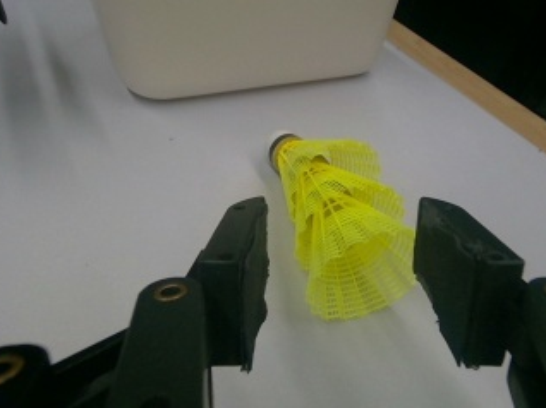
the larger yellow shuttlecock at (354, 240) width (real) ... 59mm.
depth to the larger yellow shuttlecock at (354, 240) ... 175mm.
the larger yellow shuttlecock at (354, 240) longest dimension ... 99mm.
